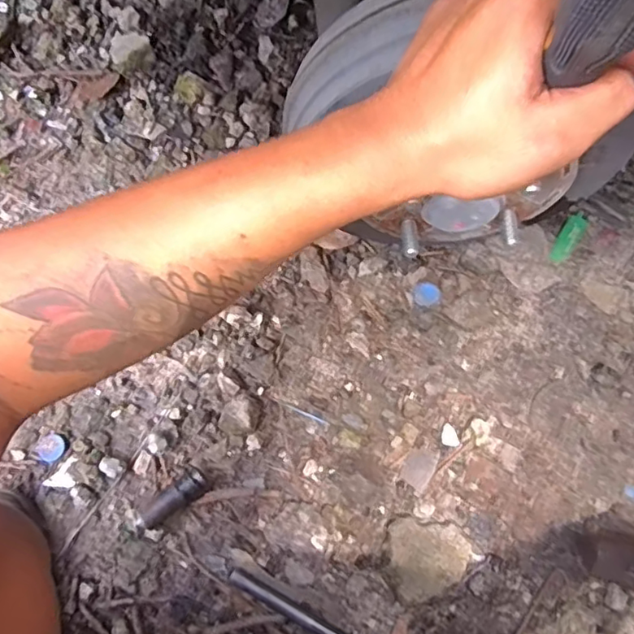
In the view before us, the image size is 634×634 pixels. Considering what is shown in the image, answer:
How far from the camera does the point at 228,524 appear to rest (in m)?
0.64

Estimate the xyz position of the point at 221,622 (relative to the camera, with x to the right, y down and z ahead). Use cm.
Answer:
(-10.1, 32.4, 60.5)

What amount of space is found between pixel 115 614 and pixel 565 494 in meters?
0.50

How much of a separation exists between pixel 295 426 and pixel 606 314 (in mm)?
395

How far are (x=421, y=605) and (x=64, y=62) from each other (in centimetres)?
83.7

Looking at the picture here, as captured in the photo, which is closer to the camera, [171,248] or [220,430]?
[171,248]

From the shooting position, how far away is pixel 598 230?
713 millimetres

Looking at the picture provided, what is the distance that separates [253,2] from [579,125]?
72.0 centimetres

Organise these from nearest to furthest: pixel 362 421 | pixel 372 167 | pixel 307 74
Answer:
pixel 372 167
pixel 307 74
pixel 362 421

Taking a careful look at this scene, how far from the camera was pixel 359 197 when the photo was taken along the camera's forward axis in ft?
0.82

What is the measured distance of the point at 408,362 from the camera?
674 mm

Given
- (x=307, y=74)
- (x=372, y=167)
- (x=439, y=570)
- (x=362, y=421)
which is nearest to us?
(x=372, y=167)

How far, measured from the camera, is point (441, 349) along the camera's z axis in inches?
26.60

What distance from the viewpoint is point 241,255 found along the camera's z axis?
0.26 meters

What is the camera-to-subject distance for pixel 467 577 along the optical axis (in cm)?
60.7

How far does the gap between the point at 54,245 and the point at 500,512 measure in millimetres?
551

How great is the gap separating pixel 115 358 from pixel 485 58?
20.2cm

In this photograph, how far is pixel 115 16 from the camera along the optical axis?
82.5 centimetres

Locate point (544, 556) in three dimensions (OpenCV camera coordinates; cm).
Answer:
(24.6, 25.8, 61.5)

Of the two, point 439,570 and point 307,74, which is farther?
point 439,570

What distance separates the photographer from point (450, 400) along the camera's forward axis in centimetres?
65.9

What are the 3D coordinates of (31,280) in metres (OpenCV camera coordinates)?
(-0.118, -0.015, 0.235)
